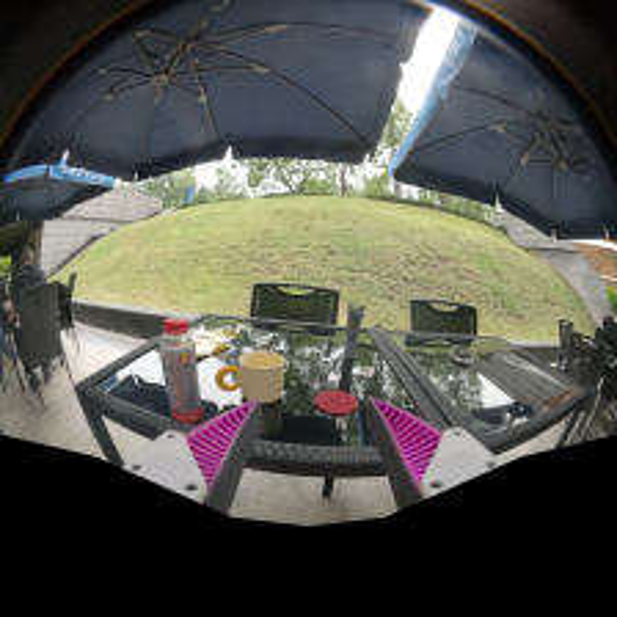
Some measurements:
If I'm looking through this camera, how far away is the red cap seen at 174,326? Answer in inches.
12.2 inches

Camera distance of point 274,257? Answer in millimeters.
3964 millimeters

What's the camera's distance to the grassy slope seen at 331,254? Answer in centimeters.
403.0 centimeters

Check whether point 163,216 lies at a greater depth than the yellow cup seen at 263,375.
Yes

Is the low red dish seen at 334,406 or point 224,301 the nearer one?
The low red dish seen at 334,406

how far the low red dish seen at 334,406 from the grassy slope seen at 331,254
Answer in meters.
3.762 meters

